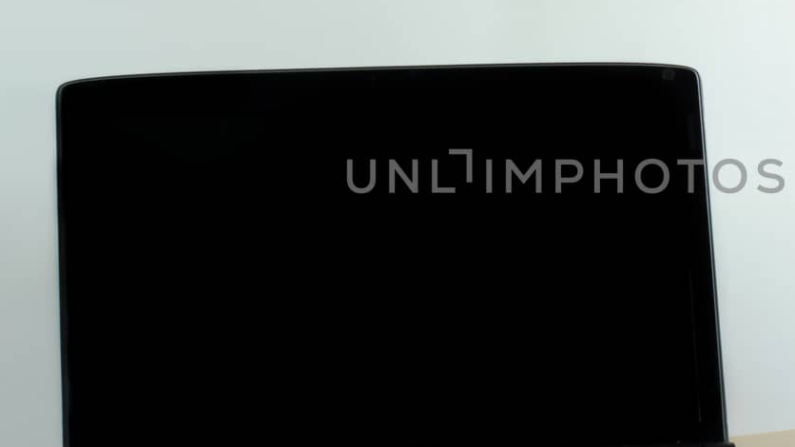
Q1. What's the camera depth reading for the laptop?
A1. 116.5 cm

